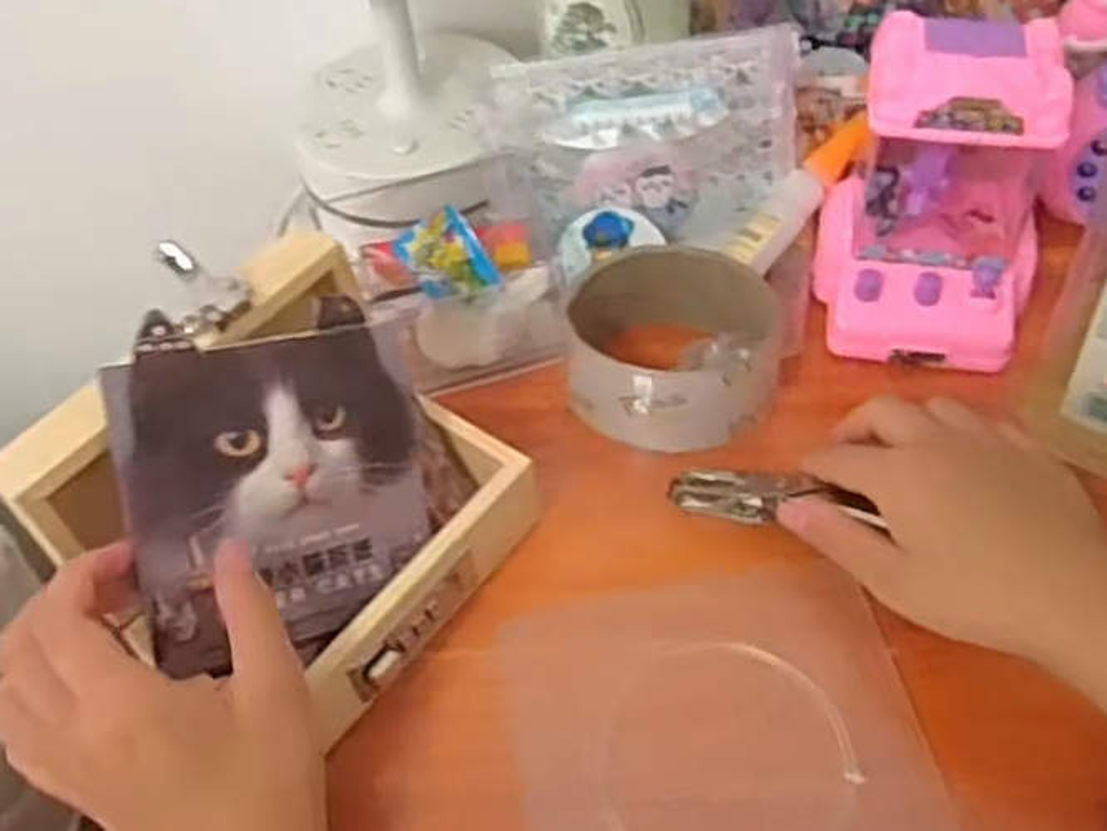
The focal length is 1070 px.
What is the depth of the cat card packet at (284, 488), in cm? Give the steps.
Edge pixels: (167, 322), (167, 675)
Physical size: about 12.7 cm
Size in pixels = 675 - 322 = 353 px
Depth = focal length * physical size / size in pixels = 1070 * 12.7 / 353 = 38.5 cm
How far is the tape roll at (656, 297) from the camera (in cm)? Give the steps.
Edge pixels: (567, 349), (782, 349)
Physical size: about 9.5 cm
Size in pixels = 782 - 567 = 215 px
Depth = focal length * physical size / size in pixels = 1070 * 9.5 / 215 = 47.3 cm
